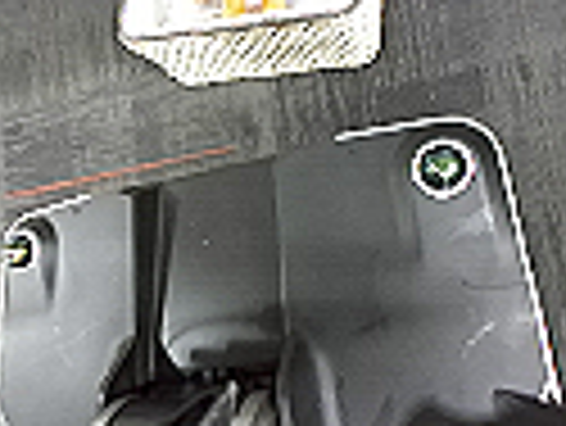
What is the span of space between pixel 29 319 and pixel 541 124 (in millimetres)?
780

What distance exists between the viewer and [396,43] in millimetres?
665

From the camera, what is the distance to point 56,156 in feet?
2.99

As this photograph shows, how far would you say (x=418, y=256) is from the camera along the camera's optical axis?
0.37m

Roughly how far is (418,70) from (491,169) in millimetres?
351

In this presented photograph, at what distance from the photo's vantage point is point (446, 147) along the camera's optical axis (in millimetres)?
376

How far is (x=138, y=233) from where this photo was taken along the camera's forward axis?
505 millimetres

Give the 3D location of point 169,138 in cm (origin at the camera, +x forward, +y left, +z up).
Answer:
(81.3, 22.8, 15.1)

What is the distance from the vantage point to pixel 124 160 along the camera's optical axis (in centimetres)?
84.8

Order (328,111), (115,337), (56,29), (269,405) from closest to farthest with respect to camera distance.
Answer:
(269,405)
(115,337)
(328,111)
(56,29)

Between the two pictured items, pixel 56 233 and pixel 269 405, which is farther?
pixel 56 233

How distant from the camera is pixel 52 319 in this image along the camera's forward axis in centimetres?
52.0

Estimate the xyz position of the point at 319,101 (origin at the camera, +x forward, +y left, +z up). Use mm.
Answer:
(709, -66, 199)

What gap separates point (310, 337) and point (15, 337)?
0.41 metres

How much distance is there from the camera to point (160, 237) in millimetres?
529

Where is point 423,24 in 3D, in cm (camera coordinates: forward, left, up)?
(65.0, -23.5, 31.4)

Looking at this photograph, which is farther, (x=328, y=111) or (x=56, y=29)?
(x=56, y=29)

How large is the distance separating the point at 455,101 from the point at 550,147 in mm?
158

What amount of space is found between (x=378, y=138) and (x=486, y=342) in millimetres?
219

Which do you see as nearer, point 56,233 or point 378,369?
point 378,369

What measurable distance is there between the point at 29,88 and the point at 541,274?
1.12 meters

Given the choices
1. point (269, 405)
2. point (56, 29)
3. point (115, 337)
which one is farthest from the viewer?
point (56, 29)

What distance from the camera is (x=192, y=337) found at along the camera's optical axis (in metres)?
0.47
